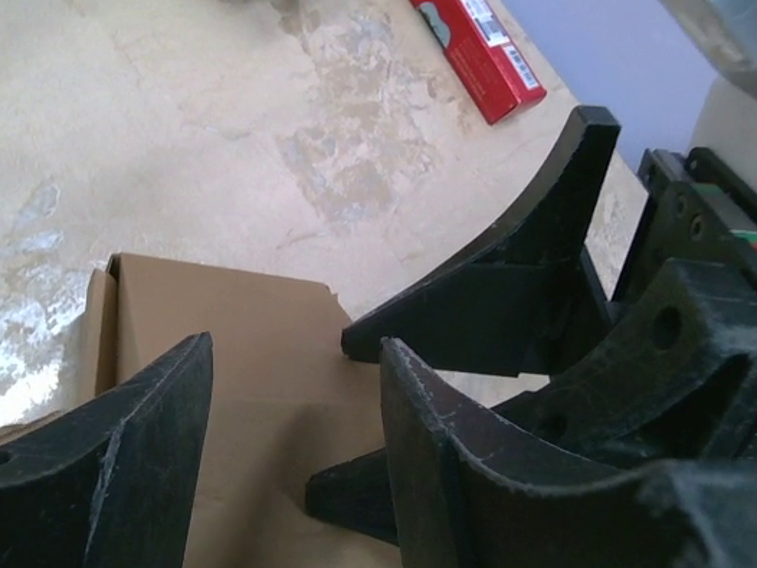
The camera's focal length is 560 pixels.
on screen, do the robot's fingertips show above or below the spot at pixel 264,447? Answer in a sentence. The robot's fingertips appear above the spot at pixel 264,447 in the image.
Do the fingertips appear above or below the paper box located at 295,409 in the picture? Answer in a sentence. The fingertips appear above the paper box located at 295,409 in the picture.
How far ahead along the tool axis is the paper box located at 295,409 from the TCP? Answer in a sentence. The paper box located at 295,409 lies ahead of the gripper tips, along the gripper axis, by 0.5 cm.
